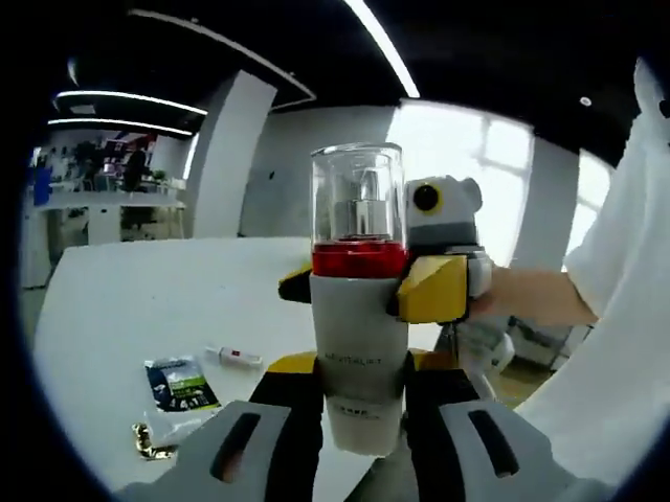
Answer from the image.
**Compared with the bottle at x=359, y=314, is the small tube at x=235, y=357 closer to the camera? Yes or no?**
No.

